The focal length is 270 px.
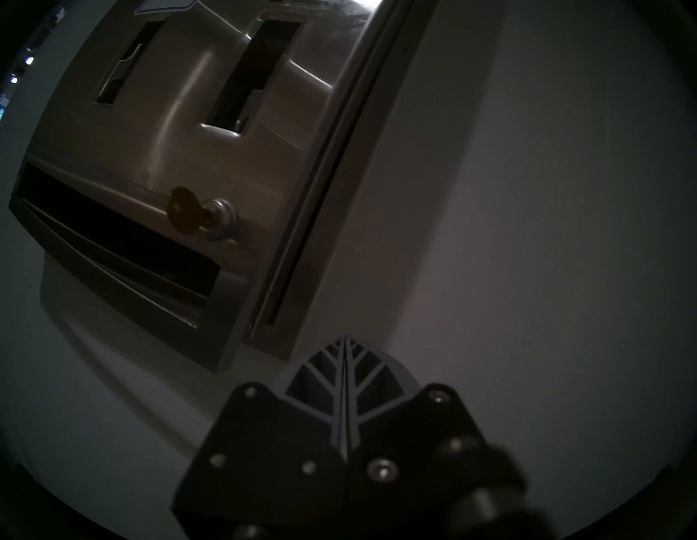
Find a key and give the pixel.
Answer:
(183, 210)

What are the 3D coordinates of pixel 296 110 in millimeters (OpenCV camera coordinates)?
(-34, -113, 181)

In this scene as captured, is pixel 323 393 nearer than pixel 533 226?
Yes

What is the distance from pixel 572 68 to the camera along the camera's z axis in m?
0.243

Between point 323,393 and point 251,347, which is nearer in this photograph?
point 323,393

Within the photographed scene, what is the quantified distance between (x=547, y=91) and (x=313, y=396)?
36.9 centimetres

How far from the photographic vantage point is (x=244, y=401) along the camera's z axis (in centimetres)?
7.1

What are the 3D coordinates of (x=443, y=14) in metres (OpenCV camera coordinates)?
(0.108, -0.275, 0.234)

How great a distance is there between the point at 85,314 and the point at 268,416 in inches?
11.41

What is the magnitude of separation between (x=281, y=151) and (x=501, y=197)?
201 mm

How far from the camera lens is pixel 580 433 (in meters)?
0.245

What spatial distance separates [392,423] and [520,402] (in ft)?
0.857

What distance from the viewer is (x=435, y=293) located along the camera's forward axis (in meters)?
0.235

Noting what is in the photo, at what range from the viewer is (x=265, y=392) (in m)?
0.074

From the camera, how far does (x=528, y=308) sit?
0.784ft

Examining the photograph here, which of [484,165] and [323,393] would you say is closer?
[323,393]

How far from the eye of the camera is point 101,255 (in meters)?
0.176

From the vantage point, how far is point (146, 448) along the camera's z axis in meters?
0.227
